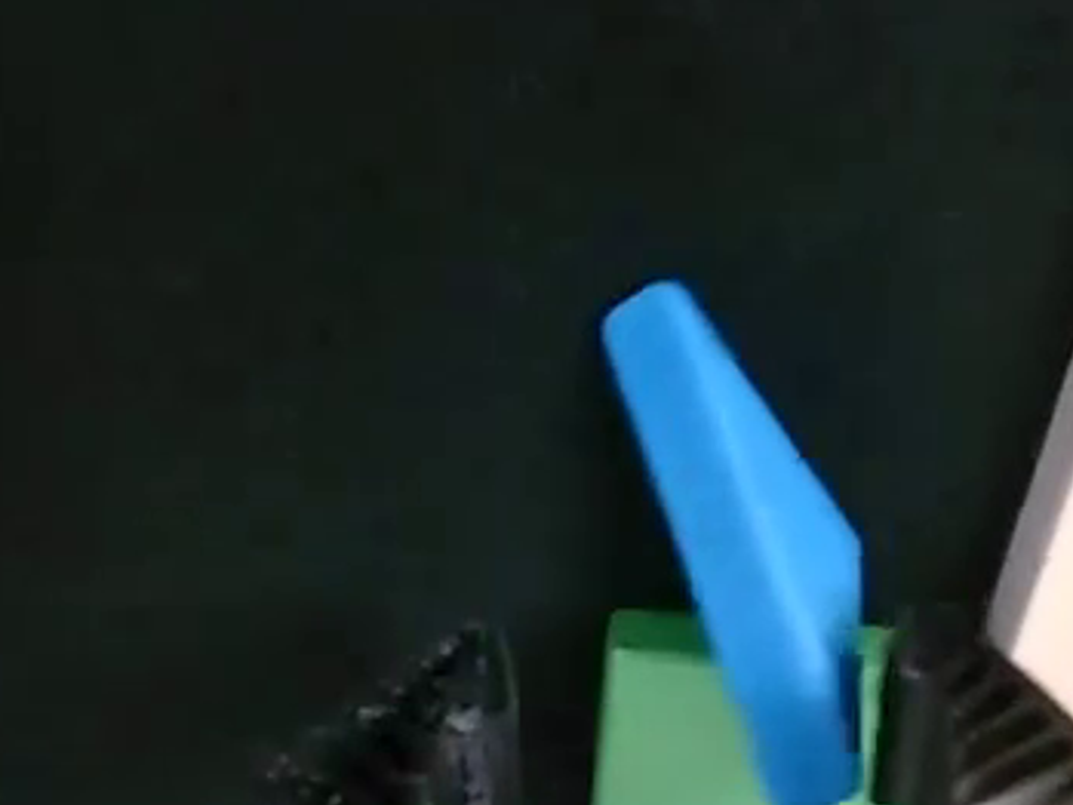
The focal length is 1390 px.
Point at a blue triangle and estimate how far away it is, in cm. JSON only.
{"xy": [770, 551], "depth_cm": 12.1}
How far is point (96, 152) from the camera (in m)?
0.12
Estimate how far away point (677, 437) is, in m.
0.12
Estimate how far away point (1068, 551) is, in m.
0.13
